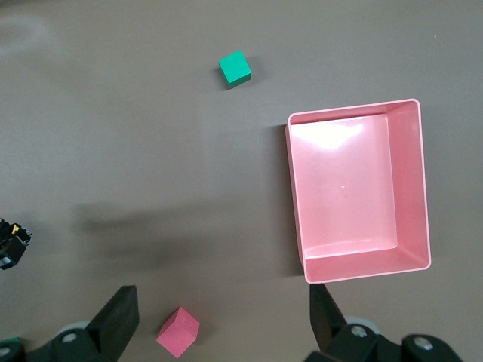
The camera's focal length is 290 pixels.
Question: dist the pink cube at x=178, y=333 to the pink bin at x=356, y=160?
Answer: 523 millimeters

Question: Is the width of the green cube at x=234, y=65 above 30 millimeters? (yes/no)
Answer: Yes

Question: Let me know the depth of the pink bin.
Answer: 633 millimeters

